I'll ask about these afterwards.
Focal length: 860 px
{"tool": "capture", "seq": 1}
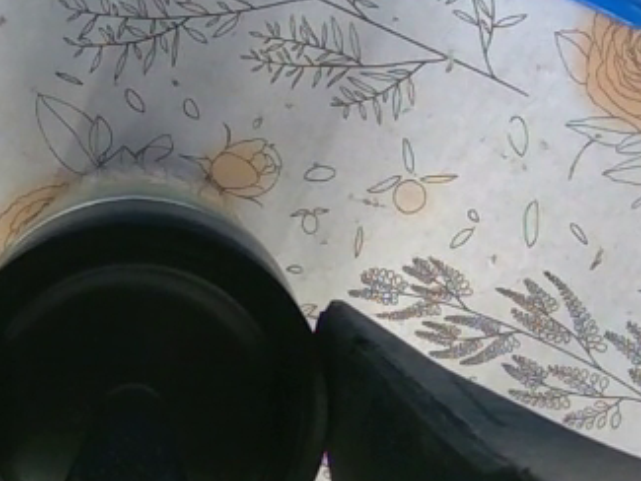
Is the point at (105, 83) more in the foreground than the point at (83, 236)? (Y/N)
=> N
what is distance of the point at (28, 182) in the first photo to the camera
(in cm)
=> 22.5 centimetres
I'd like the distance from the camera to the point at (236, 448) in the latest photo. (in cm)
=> 13.1 centimetres
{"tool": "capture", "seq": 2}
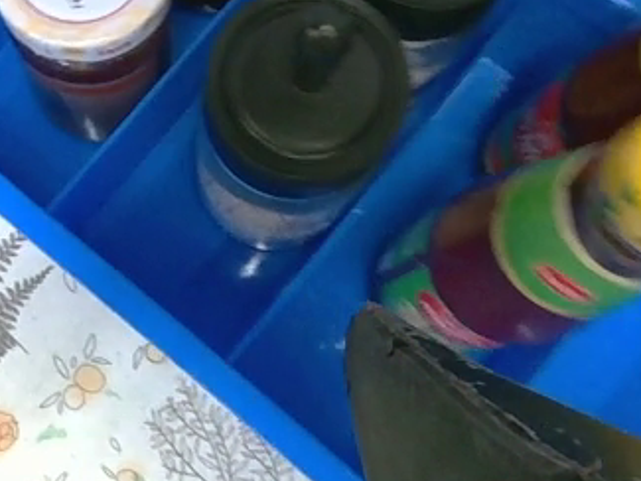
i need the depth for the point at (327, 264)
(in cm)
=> 36.2 centimetres
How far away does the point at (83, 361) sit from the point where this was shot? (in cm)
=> 34.3 centimetres
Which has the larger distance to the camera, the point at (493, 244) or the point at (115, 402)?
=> The point at (115, 402)
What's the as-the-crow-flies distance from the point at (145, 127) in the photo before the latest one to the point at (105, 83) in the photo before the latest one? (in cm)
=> 1.6 centimetres
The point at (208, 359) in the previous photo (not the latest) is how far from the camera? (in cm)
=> 12.9 centimetres
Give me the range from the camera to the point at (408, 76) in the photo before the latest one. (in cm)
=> 24.0 centimetres
